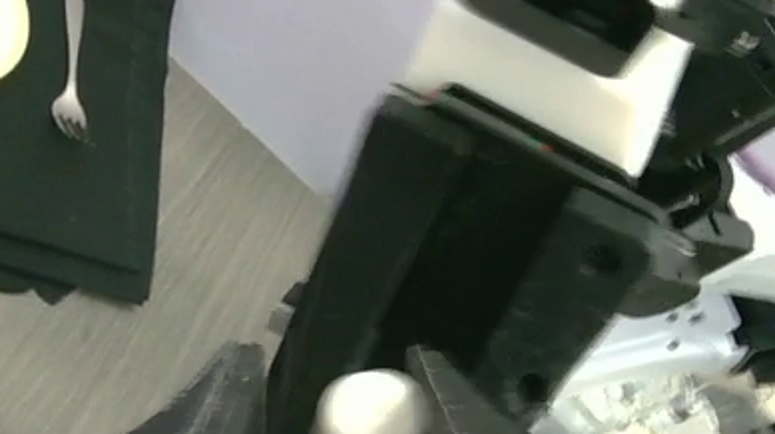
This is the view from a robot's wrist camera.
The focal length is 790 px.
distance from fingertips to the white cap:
32 millimetres
